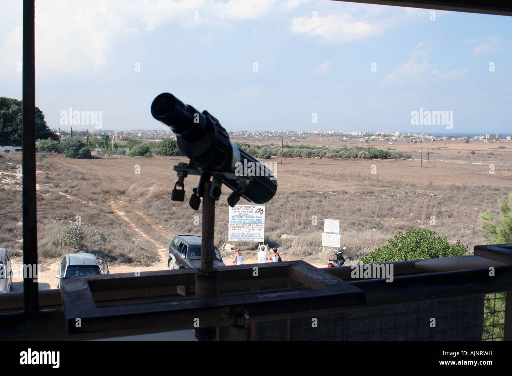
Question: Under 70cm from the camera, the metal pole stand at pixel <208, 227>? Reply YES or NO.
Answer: NO.

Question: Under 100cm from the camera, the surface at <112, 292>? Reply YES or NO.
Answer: NO.

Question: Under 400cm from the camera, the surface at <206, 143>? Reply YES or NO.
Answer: YES.

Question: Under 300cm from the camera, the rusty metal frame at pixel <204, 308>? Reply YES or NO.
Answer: YES.

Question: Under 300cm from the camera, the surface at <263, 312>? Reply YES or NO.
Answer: YES.

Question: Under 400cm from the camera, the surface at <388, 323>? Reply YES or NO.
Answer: YES.

